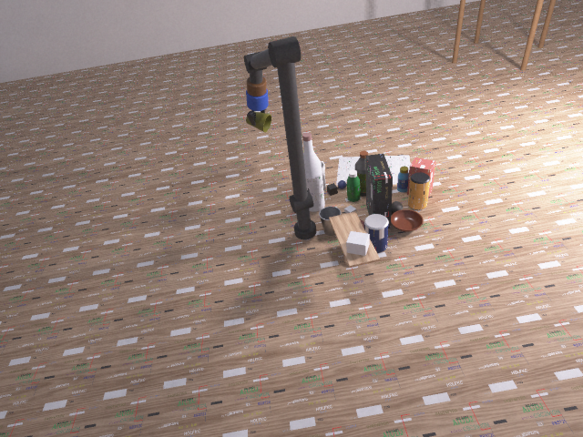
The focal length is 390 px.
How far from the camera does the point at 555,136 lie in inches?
64.24

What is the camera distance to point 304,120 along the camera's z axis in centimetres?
203.5

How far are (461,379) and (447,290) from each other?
10.36 inches

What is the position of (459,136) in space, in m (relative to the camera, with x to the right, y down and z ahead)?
(0.746, -0.366, 1.727)

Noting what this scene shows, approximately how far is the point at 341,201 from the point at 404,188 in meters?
0.240

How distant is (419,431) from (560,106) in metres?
1.686

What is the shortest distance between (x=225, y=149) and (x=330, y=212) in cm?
78.6

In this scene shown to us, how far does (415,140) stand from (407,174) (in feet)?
1.275

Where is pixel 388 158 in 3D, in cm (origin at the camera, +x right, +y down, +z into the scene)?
(41.4, -25.5, 166.1)

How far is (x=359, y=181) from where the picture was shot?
56.06 inches

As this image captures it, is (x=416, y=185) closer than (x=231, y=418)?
No

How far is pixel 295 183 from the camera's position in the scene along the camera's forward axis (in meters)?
1.202

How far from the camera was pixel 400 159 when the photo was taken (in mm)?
1644

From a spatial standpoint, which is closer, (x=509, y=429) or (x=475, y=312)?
(x=509, y=429)

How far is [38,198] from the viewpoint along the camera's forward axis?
1783mm

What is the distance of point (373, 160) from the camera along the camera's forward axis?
1.281m

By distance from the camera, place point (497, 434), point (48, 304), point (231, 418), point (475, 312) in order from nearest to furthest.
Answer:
point (497, 434)
point (231, 418)
point (475, 312)
point (48, 304)

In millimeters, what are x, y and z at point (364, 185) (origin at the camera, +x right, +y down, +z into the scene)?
(274, -124, 1453)

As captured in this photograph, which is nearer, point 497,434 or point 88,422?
point 497,434

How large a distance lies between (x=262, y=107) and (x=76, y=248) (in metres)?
0.877

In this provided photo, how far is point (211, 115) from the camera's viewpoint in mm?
2238

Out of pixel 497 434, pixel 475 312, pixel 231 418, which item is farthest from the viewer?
pixel 475 312

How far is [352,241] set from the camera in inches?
43.53
